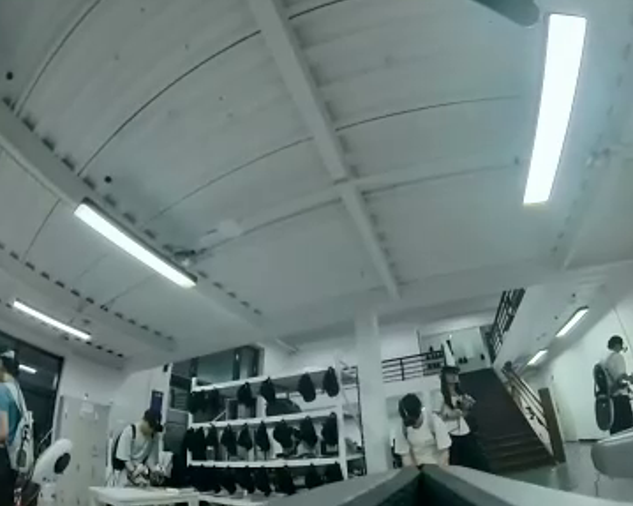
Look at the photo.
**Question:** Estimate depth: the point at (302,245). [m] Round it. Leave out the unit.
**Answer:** 2.62

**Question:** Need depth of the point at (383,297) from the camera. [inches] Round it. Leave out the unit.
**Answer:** 118

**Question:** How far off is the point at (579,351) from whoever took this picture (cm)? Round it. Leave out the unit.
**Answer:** 299

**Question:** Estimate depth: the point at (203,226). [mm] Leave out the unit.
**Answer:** 2454

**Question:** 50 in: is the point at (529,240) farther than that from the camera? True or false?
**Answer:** True.

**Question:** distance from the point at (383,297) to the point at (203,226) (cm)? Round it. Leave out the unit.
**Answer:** 196

